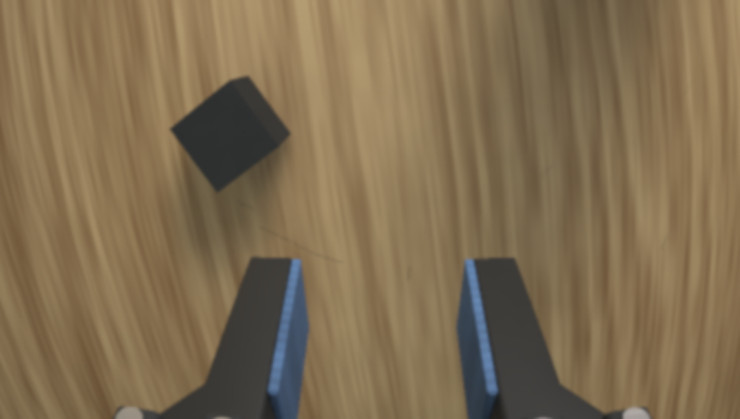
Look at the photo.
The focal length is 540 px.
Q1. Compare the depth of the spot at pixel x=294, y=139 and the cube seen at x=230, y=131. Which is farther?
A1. spot at pixel x=294, y=139

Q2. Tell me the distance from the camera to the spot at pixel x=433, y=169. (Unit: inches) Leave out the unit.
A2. 7.3

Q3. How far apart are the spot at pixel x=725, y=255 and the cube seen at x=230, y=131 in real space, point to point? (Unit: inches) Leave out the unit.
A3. 7.9

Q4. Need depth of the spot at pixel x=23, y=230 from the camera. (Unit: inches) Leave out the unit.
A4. 7.7

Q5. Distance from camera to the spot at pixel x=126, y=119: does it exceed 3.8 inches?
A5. Yes

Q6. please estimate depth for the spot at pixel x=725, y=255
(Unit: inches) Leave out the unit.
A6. 7.7

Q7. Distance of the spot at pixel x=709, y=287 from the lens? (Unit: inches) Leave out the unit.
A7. 7.9

